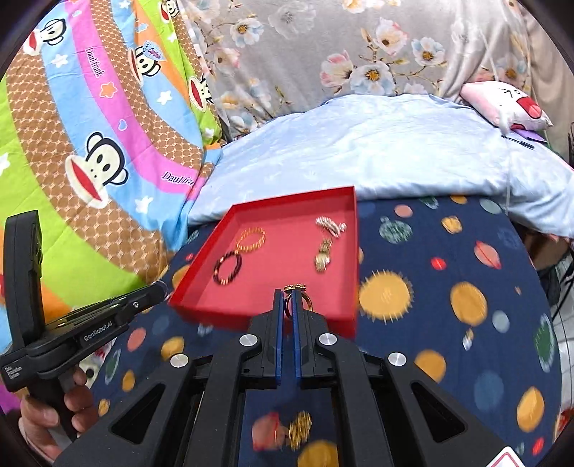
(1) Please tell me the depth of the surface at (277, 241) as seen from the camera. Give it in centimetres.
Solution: It's about 37.9 centimeters away.
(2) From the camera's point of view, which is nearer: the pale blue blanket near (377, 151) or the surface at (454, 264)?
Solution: The surface at (454, 264) is nearer the lens.
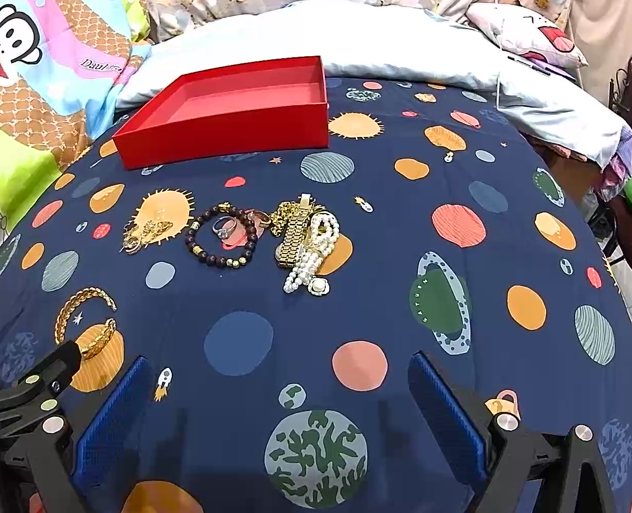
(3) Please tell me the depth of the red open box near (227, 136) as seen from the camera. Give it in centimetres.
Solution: It's about 29.9 centimeters away.
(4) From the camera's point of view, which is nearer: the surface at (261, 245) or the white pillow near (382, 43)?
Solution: The surface at (261, 245) is nearer the lens.
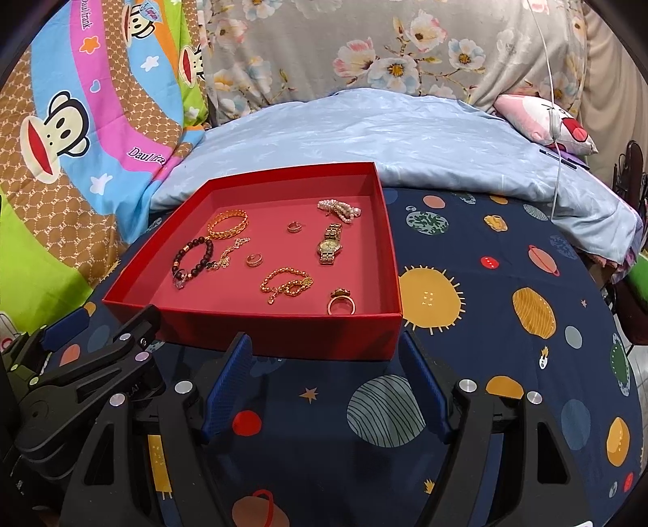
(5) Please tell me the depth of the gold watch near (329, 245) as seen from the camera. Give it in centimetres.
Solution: It's about 24.3 centimeters away.
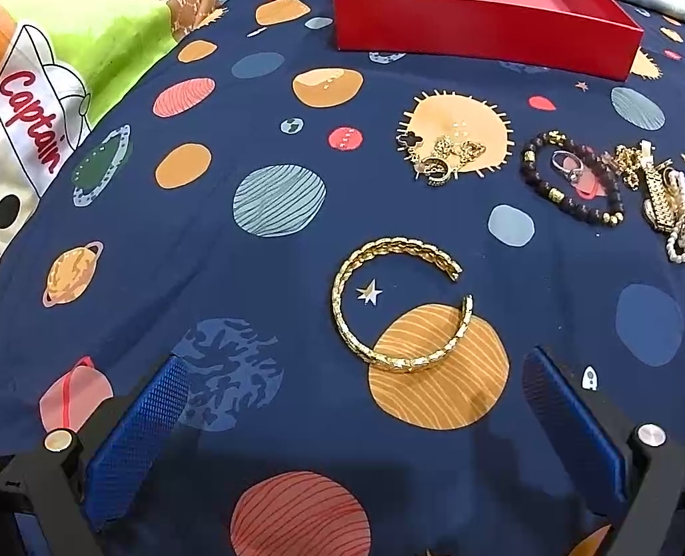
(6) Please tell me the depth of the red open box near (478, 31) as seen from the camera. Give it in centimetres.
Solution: It's about 24.4 centimeters away.
